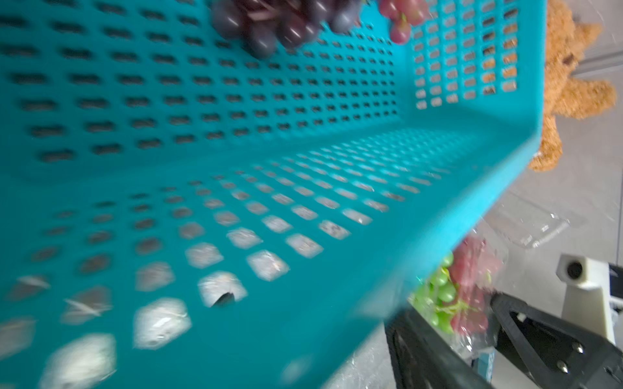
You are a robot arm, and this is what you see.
[INFO] required lateral move for the teal basket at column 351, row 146: right
[INFO] gripper advance needed to reach the teal basket: 4 inches
